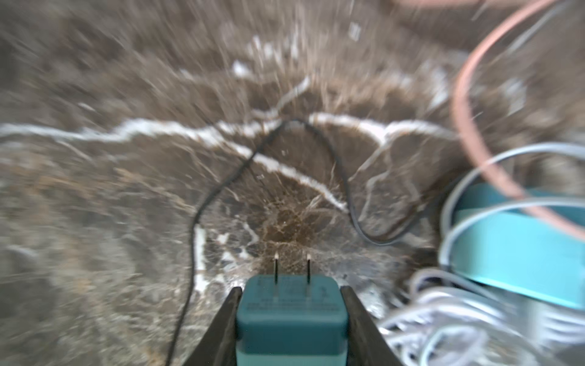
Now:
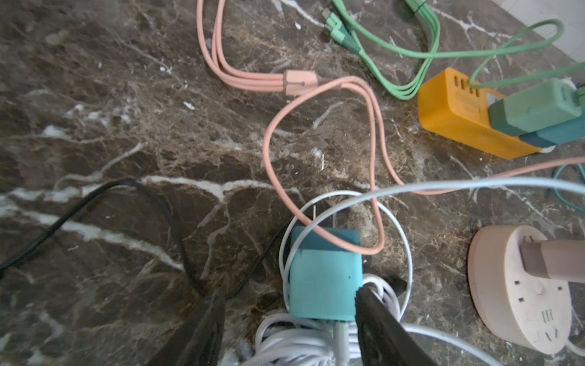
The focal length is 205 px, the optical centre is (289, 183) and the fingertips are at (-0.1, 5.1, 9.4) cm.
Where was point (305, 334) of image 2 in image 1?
[477, 299]
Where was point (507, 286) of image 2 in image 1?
out of view
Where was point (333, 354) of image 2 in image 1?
[514, 329]
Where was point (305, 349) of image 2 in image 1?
[478, 314]
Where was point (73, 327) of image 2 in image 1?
[264, 239]
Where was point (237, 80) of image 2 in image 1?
out of view
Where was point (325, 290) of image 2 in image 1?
[526, 265]
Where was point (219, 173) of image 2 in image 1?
[384, 111]
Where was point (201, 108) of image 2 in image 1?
[369, 31]
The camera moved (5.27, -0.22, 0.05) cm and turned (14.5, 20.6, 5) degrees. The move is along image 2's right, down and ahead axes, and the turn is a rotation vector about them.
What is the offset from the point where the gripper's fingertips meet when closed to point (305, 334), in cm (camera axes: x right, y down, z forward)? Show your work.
Match in image 1: (477, 299)
Lens distortion: small
With the camera's turn undone = (477, 299) rotated by (-14.5, -20.6, -5) degrees = (399, 326)
Disparity in x = 399 − 305 = 94 px
Pixels from centre = 399 − 289 = 110 px
Depth = (focal length × move right − pixels from centre × move ahead) / disparity = (205 × 5.27 − 110 × 0.05) / 94 = (1080.35 − 5.5) / 94 = 1074.85 / 94 = 11.4 cm
Right of the camera ≈ 0.9 cm
Down from the camera ≈ 7.9 cm
Offset = (right, down, depth) − fingertips = (0.9, 7.9, 11.4) − (-0.1, 5.1, 9.4) = (1.0, 2.8, 2.0) cm
Between the fingers? no
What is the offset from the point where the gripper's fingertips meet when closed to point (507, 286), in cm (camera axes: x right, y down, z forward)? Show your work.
Match in image 1: out of view, so can't triangulate
Depth ≈ 16.9 cm
Right of the camera ≈ 18.1 cm
Down from the camera ≈ 8.0 cm
Offset = (right, down, depth) − fingertips = (18.1, 8.0, 16.9) − (-0.1, 5.1, 9.4) = (18.2, 2.9, 7.5) cm
Between the fingers? no
